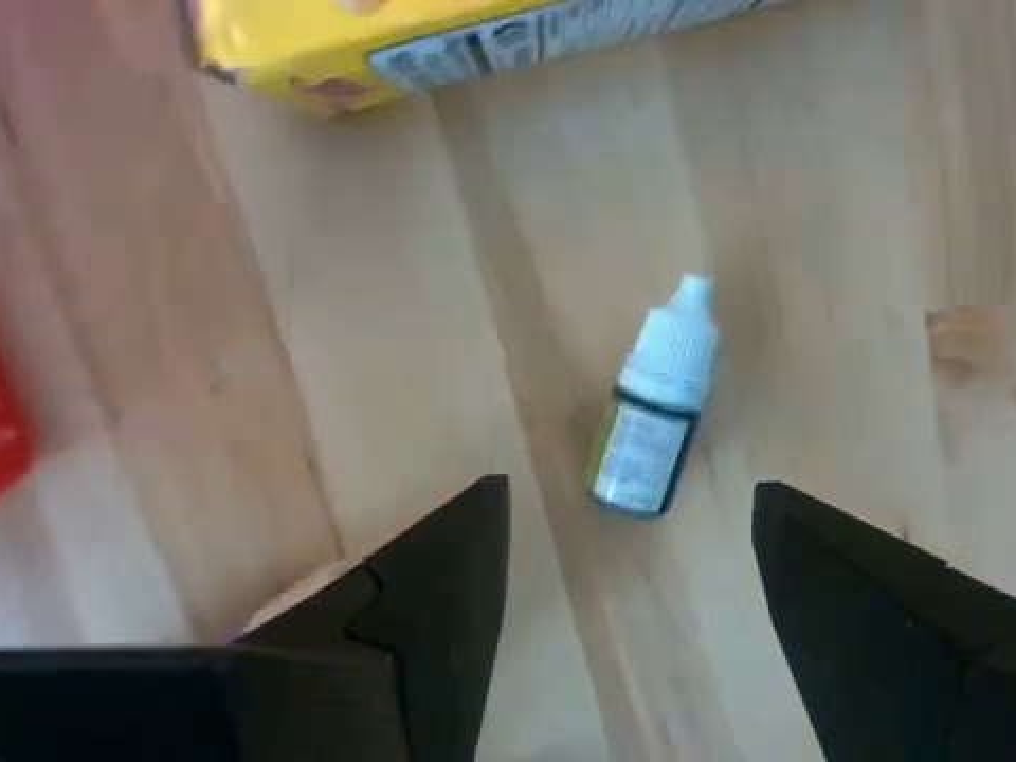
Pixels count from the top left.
Teleop here, how wide is the bottle near (661, 390) so I can set the jaws?
17 millimetres
What is the maximum extent of the bottle near (661, 390)?
49 millimetres
